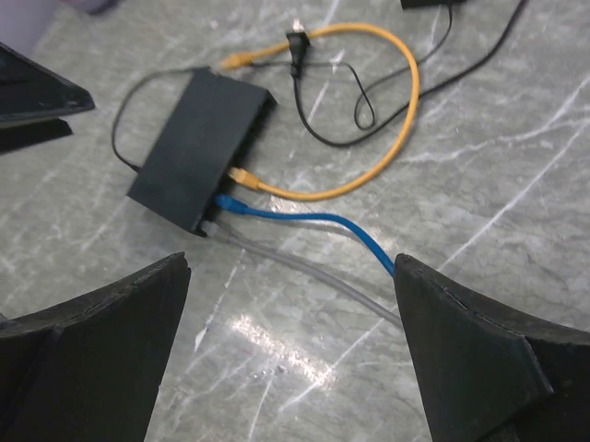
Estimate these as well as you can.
[INFO] depth to the yellow plug near column 241, row 176 (inches): 14
[INFO] depth reading for the grey plug near column 214, row 226 (inches): 14
[INFO] nearest to cam (the spot at column 288, row 420|the blue plug near column 229, row 204): spot at column 288, row 420
[INFO] the spot at column 521, row 39 range from camera (inches): 12
[INFO] est. distance the yellow plug near column 241, row 176 to the spot at column 235, row 234 (inches): 2
[INFO] range the blue plug near column 229, row 204 to the grey plug near column 214, row 226 (inches): 1
[INFO] point-to-point distance the spot at column 288, row 420–the spot at column 521, row 39 (inches): 15
[INFO] the spot at column 235, row 234 range from camera (inches): 14
